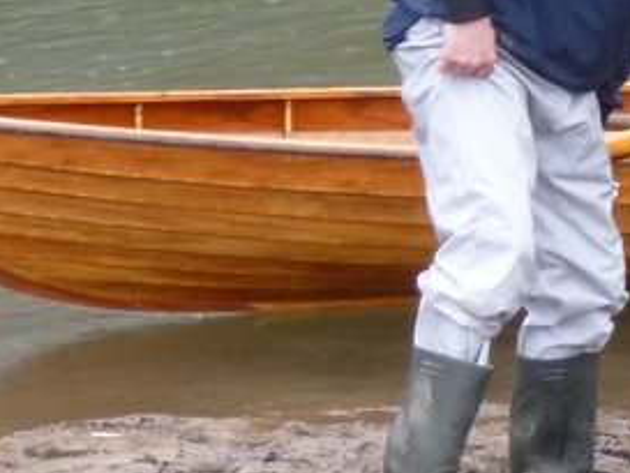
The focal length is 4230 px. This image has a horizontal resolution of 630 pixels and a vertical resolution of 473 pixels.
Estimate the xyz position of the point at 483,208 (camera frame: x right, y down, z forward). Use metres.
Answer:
(0.30, -0.05, 7.52)

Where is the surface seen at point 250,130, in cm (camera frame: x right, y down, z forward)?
(-20, -33, 1305)

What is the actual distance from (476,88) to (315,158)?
3.81 meters

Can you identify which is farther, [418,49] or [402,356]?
[402,356]

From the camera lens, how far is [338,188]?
11.5 metres

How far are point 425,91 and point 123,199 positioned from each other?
4.01 metres

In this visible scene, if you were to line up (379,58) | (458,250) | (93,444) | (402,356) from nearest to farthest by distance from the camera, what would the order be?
1. (458,250)
2. (93,444)
3. (402,356)
4. (379,58)

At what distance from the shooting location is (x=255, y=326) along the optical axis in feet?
41.0

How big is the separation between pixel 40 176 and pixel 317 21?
23.2 feet

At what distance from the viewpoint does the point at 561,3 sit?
24.9 ft

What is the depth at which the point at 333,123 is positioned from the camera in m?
13.1

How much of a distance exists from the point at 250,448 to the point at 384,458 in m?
1.37

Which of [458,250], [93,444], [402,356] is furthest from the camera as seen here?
[402,356]

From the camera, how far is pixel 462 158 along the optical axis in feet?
24.9

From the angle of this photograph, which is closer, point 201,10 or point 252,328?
point 252,328

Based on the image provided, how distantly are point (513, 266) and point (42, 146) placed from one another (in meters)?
4.00

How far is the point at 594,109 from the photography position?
8.03 metres

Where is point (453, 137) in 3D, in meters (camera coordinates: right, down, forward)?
(0.25, -0.18, 7.63)

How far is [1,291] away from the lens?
13313 mm

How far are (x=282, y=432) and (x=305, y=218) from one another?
1282mm

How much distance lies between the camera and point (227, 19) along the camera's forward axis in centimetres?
1873

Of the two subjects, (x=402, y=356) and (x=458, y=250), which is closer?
(x=458, y=250)

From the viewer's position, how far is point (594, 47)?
768cm
